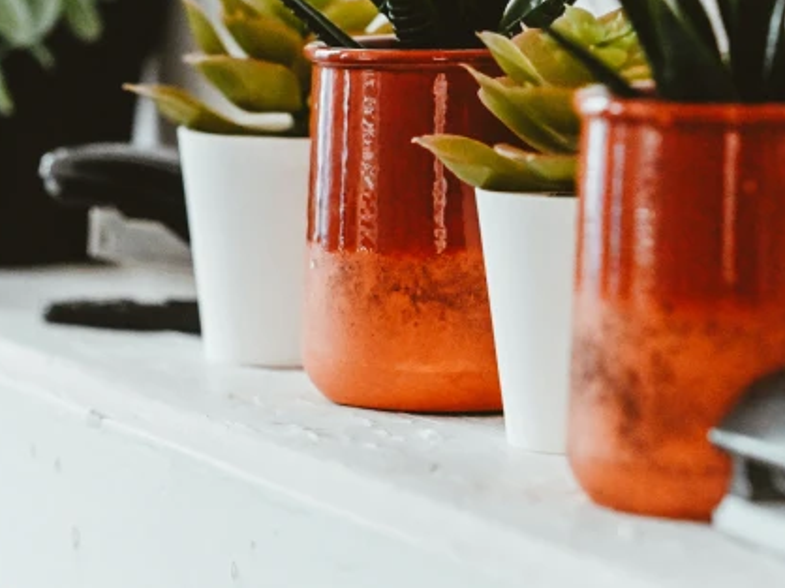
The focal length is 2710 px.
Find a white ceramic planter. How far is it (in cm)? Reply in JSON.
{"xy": [532, 309], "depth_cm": 60.7}
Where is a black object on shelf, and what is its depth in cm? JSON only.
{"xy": [40, 130], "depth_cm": 91.1}
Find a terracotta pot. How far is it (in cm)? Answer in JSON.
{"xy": [725, 273], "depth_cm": 54.0}
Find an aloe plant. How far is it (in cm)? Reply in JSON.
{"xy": [755, 19], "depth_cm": 56.2}
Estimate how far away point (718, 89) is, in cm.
55.1
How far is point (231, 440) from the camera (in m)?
0.641
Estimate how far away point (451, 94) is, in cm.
64.0
